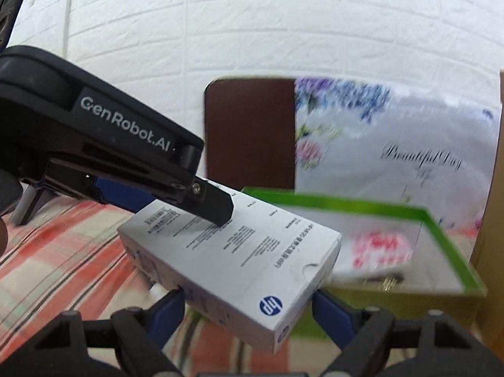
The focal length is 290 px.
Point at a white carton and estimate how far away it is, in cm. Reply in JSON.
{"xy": [249, 274], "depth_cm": 12.4}
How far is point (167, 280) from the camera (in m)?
0.140
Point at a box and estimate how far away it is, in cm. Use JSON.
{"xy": [440, 281], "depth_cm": 27.5}
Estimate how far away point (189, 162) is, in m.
0.097
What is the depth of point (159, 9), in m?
0.418
